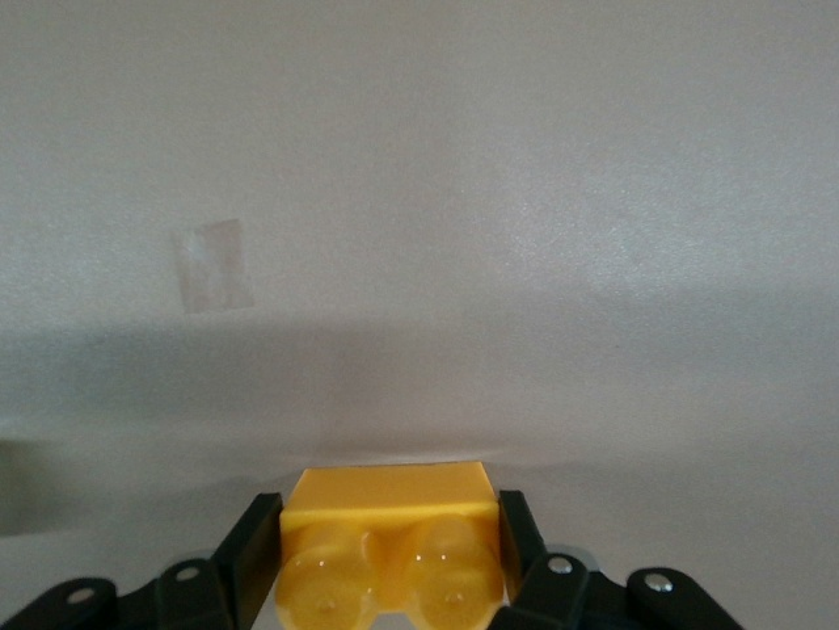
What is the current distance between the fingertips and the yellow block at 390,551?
Estimated at 23 millimetres.

